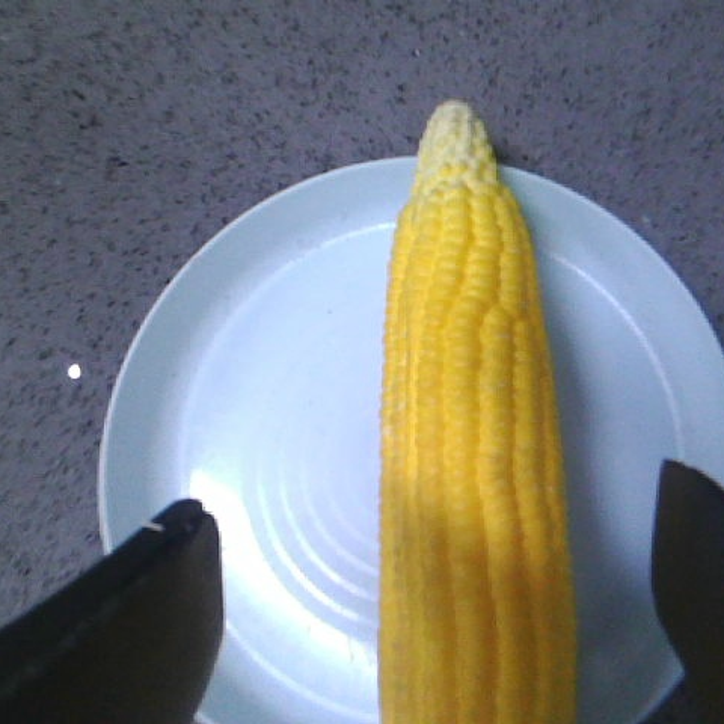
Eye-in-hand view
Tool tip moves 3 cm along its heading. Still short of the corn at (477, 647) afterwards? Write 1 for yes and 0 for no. 1
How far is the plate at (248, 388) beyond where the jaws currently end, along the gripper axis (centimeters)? 12.2
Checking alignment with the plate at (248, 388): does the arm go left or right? left
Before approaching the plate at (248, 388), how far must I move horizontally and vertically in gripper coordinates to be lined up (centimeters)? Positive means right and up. (-6.2, -2.7)
